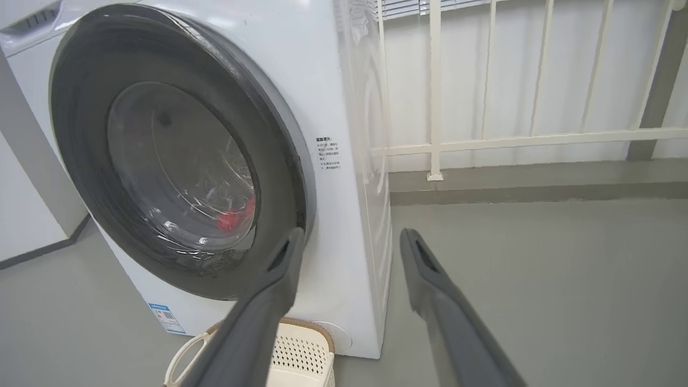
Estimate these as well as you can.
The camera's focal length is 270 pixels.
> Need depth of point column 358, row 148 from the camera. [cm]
40.5
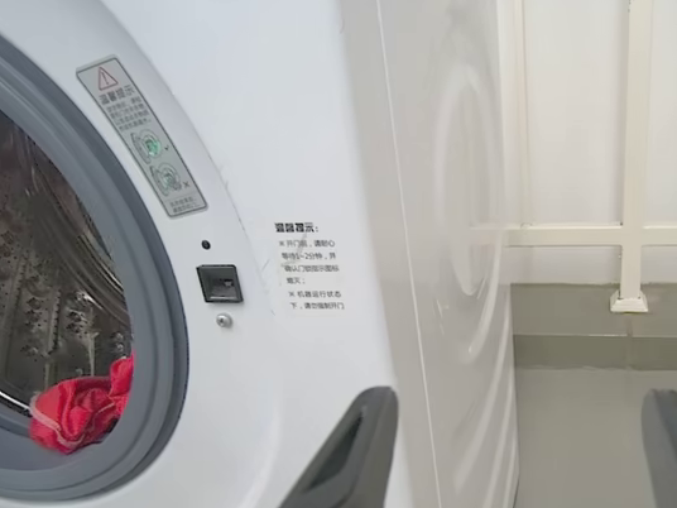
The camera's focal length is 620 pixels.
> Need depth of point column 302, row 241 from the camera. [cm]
33.0
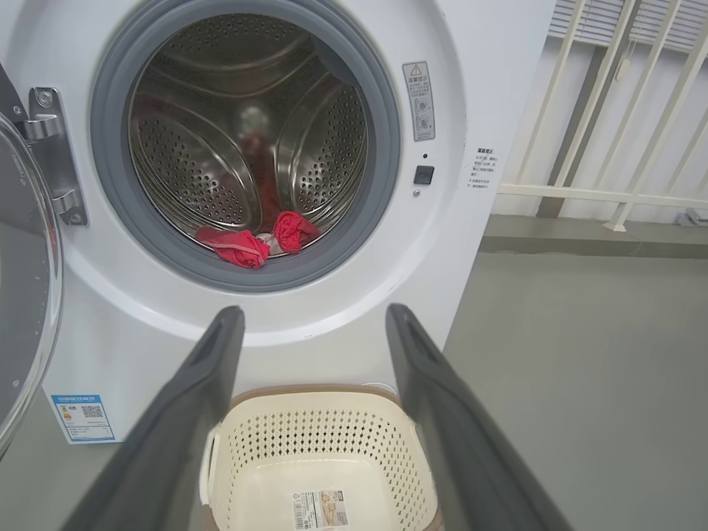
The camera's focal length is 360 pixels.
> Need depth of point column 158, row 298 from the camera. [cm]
44.9
